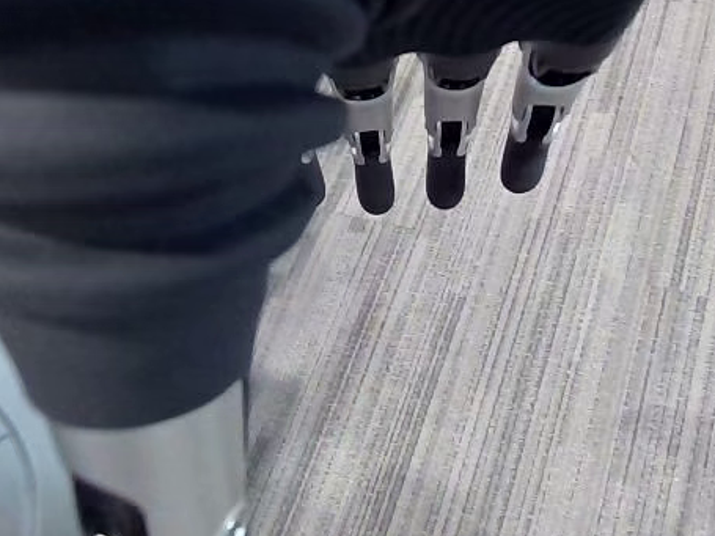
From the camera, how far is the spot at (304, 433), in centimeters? ~61.0 cm
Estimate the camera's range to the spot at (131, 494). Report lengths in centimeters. ~6.1 cm
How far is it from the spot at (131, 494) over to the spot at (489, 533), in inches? ~21.4 in
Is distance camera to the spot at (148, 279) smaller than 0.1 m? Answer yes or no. yes
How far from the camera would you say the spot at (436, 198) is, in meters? ~0.191 m
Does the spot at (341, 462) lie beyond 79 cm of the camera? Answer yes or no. no
